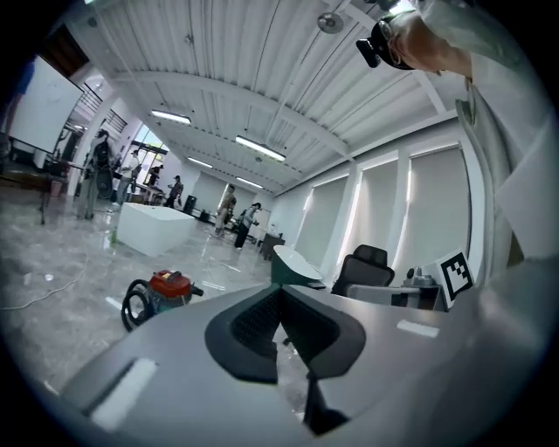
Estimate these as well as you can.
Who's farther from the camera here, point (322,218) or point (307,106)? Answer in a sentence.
Seen from the camera, of point (322,218) and point (307,106) the further one is point (322,218).
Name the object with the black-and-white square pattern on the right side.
It is a fiducial marker, a printed tag with a blocky black-and-white pattern.
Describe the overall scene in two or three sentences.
A wide-angle fisheye view shows a large, bright indoor space with a white ribbed ceiling, strip lights and a shiny grey floor. Several people stand in the background on the left, and tall windows with blinds line the right side, where a person leans in close at the top corner. A dark gripper is in the foreground over a grey surface, with office furniture and equipment around the room.
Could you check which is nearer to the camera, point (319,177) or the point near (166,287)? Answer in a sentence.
Out of point (319,177) and the point near (166,287), closest to the camera is the point near (166,287).
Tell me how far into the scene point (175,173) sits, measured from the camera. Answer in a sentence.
Point (175,173) lies at roughly 4.16 meters from the camera.
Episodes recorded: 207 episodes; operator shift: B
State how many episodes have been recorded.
207 episodes have been recorded.
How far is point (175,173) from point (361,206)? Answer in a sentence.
distance from point (175,173) to point (361,206) is roughly 6.00 meters
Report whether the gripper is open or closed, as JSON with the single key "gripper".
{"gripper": "open"}
